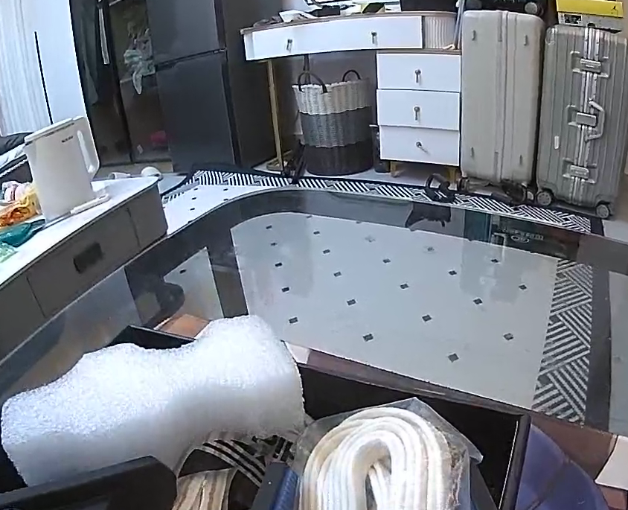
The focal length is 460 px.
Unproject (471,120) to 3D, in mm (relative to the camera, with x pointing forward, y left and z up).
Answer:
(1650, -579, 542)

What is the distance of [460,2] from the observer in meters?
1.52

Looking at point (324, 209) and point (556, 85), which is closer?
point (324, 209)

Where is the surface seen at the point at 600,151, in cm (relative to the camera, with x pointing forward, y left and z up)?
(139.9, -99.8, 43.4)

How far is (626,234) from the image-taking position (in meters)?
1.36

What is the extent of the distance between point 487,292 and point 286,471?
0.933ft

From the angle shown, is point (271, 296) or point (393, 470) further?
point (271, 296)

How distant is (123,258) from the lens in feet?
3.30

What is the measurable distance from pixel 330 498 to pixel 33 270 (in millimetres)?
900

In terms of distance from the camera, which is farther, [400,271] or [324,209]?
[324,209]

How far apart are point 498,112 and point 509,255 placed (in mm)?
1397

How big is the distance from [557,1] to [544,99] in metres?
0.41

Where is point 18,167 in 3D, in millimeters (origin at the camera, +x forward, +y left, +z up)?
(1534, 1175, 422)

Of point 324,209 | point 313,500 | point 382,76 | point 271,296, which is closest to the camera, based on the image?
point 313,500

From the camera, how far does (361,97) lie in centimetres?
196.4

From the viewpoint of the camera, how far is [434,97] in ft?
5.57

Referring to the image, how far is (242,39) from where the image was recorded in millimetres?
2074

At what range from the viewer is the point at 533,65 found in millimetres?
1431

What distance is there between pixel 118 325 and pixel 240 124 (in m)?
2.01

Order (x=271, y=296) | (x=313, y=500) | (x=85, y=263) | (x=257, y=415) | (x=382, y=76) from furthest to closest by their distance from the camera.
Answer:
(x=382, y=76), (x=85, y=263), (x=271, y=296), (x=257, y=415), (x=313, y=500)

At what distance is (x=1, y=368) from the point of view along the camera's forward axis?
1.038ft

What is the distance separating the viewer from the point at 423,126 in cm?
177.8

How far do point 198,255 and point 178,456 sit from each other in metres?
0.35
